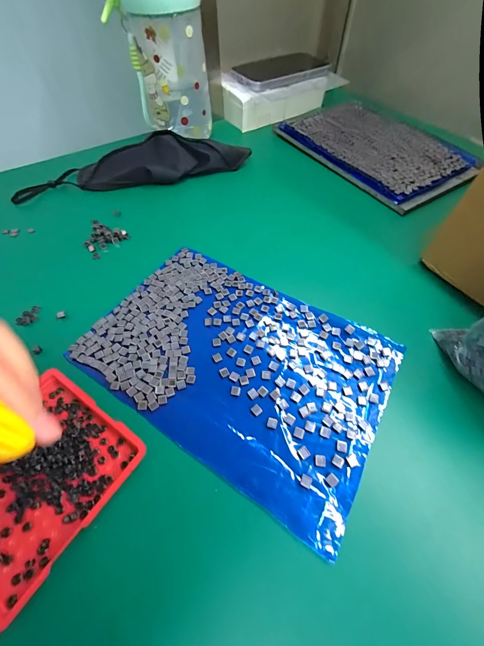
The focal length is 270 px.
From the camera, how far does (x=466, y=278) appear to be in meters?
0.24

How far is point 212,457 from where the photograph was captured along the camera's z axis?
175mm

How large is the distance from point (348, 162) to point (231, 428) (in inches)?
14.20

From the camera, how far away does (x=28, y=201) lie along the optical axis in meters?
0.33

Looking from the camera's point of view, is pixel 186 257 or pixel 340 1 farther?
pixel 340 1

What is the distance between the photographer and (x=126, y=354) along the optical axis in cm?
21.5

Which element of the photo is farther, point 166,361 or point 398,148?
point 398,148

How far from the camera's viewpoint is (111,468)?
171 mm

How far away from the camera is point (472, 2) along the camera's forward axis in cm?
41.4

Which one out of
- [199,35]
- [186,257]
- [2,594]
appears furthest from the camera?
[199,35]

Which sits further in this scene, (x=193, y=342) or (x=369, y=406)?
(x=193, y=342)

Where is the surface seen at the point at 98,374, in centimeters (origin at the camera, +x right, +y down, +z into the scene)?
(-10.8, 3.9, 20.5)

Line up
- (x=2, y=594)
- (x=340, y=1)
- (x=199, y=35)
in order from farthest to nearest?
1. (x=340, y=1)
2. (x=199, y=35)
3. (x=2, y=594)

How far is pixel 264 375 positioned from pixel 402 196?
10.83 inches

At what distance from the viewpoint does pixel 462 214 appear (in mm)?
224

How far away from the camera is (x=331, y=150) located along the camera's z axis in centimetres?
37.1

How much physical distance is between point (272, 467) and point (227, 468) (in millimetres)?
28

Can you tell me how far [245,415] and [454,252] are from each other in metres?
0.23

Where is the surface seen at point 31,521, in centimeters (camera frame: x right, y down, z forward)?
(-12.1, 11.5, 15.7)

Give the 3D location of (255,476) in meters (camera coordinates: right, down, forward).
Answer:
(0.008, 0.096, 0.168)

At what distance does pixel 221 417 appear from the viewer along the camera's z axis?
0.19 m

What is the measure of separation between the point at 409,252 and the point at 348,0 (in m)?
0.44

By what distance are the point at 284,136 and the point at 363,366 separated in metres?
0.37
